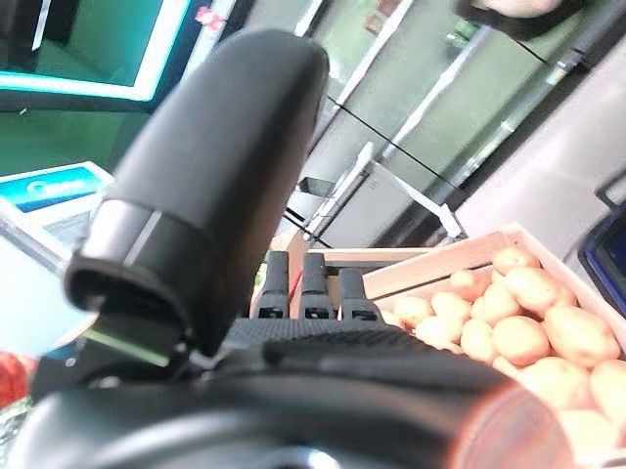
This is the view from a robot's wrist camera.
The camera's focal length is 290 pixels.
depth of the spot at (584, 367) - 0.289m
